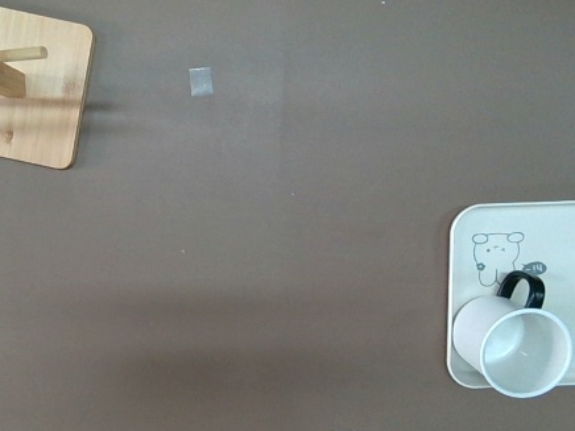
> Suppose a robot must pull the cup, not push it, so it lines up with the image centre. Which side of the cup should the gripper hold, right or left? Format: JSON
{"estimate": "left"}
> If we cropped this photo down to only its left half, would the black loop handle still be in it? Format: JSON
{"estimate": "no"}
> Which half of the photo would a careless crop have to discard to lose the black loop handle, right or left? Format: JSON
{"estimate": "right"}
